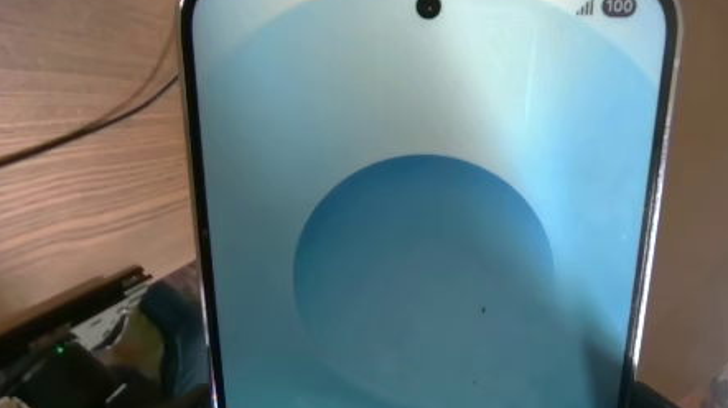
Measure how much further back the point at x=35, y=150 is relative to the point at x=186, y=40. No need to be exact. Don't use digits.
=> Twenty-seven centimetres
Measure how much further back the point at x=157, y=124 is relative to the point at x=284, y=41. No need to be exact. Don't use digits.
=> Thirty-seven centimetres
Measure how much further back the point at x=4, y=361 is relative to the point at x=455, y=5. No need to be exact. Don't use digits.
=> Thirty-eight centimetres
